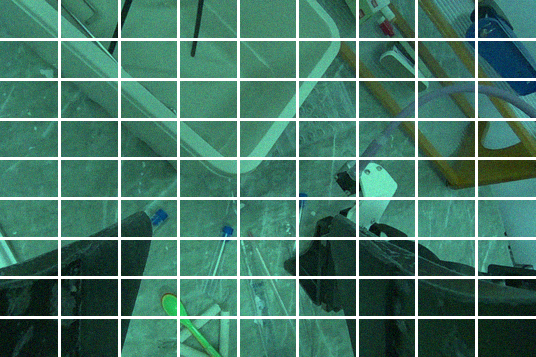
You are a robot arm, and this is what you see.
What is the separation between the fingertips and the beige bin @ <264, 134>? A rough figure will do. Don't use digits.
fourteen centimetres
